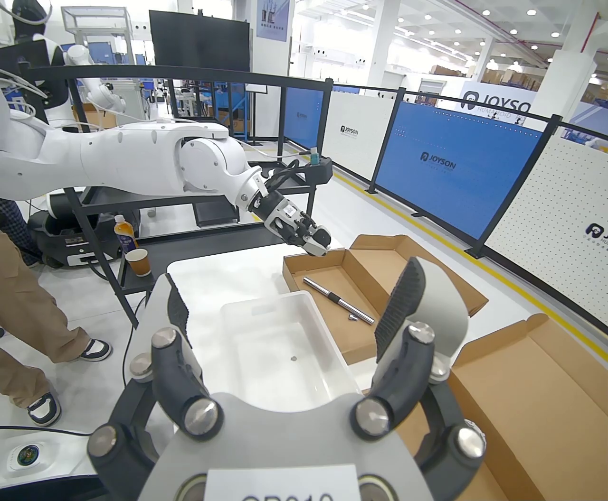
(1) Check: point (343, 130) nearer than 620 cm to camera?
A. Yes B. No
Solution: A. Yes
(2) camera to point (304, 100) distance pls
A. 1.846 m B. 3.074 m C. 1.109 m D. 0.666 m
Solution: B. 3.074 m
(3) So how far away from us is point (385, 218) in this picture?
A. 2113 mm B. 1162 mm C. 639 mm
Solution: A. 2113 mm
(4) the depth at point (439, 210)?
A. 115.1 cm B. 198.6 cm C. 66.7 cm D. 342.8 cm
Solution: B. 198.6 cm
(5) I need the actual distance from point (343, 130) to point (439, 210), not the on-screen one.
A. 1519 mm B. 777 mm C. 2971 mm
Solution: A. 1519 mm
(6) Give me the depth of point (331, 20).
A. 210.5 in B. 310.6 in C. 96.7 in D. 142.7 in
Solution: D. 142.7 in
